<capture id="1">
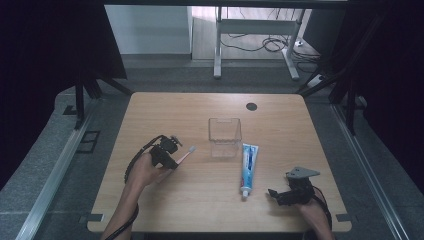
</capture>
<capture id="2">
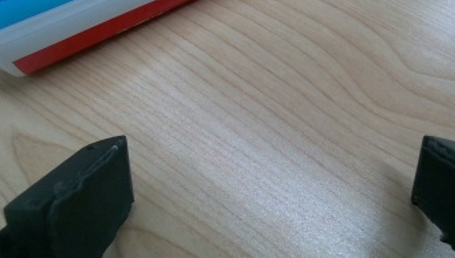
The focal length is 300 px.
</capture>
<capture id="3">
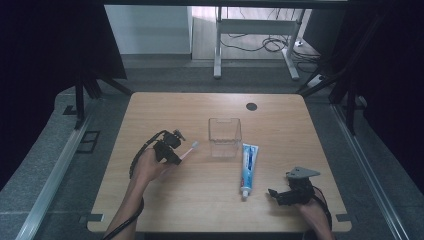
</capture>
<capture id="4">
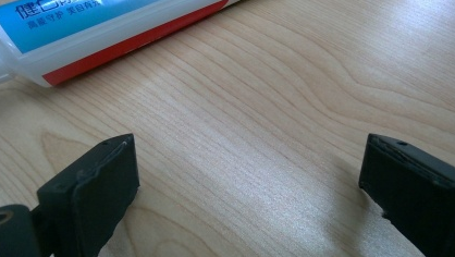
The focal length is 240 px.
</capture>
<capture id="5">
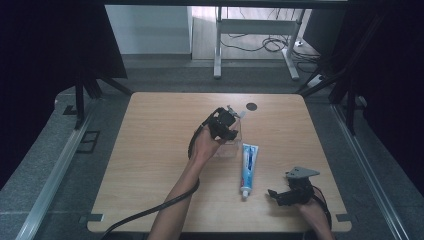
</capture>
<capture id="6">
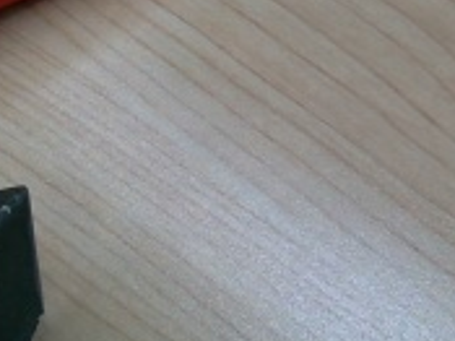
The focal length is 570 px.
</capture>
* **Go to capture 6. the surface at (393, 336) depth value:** 10 cm
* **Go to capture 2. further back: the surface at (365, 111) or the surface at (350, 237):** the surface at (365, 111)
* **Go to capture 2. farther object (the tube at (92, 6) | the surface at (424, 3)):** the surface at (424, 3)
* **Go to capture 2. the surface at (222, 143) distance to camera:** 11 cm
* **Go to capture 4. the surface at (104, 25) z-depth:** 11 cm
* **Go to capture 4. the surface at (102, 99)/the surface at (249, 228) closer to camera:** the surface at (249, 228)
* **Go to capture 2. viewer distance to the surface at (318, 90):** 12 cm
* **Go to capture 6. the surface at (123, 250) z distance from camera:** 11 cm
